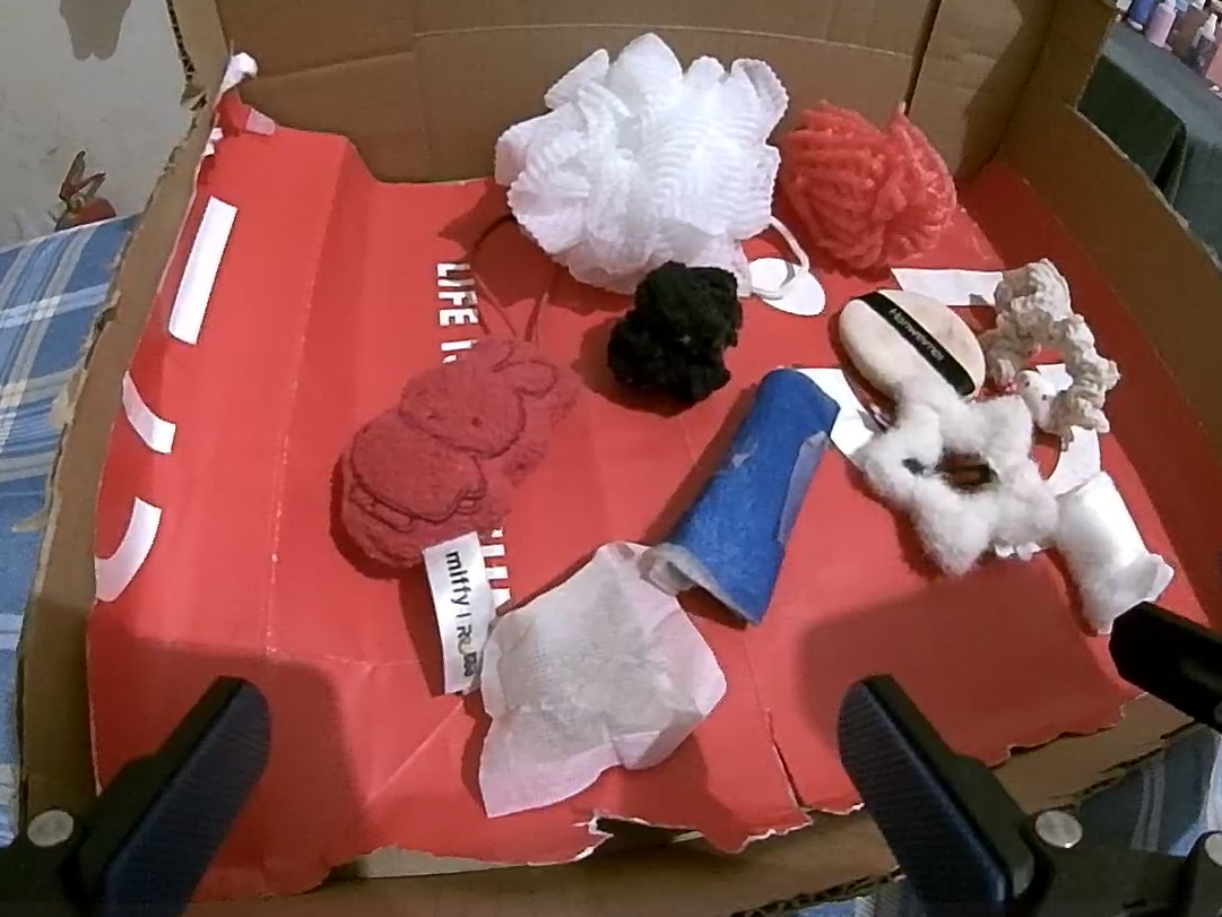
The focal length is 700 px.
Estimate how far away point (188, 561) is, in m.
0.150
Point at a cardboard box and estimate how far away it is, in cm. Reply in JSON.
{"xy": [409, 8], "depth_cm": 20.1}
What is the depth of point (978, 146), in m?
0.266
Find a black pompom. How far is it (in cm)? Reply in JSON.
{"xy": [678, 329], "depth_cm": 17.9}
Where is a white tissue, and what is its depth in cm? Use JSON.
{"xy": [597, 676], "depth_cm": 14.5}
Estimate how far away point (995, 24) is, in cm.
20.8
